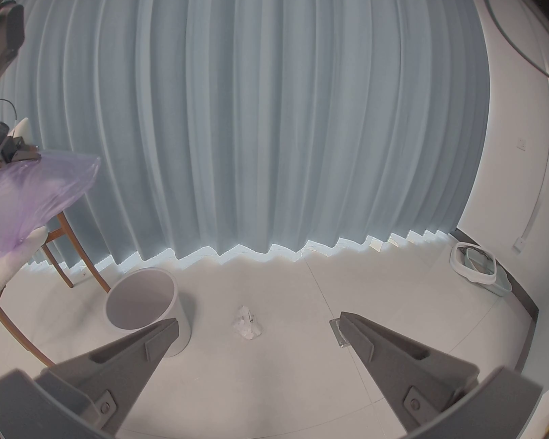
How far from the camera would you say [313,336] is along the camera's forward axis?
1.747 feet

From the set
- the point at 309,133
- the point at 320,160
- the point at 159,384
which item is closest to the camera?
the point at 159,384

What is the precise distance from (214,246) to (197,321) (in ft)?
1.281

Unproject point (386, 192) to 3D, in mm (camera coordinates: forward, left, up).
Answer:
(859, -603, 151)

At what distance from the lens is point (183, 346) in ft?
1.462

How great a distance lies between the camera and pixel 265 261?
0.876m

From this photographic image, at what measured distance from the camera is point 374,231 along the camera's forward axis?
0.976m

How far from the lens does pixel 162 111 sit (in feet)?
1.690

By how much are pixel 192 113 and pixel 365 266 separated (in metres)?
1.075

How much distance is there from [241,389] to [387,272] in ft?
2.806

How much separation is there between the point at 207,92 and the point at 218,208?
0.454 meters

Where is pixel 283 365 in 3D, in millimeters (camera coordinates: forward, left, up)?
(440, -36, -451)

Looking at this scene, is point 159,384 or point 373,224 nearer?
point 159,384

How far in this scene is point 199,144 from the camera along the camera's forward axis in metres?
0.643

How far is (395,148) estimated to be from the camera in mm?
743

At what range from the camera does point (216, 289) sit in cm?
70.0

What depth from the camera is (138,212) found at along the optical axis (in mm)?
667

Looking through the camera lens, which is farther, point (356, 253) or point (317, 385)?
point (356, 253)

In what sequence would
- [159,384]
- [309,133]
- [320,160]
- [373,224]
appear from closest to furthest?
[159,384], [309,133], [320,160], [373,224]

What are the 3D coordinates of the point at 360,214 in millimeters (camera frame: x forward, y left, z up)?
(914, -469, 34)

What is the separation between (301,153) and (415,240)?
3.553ft

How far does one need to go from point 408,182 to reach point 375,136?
33.5cm

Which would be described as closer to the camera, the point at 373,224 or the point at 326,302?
the point at 326,302
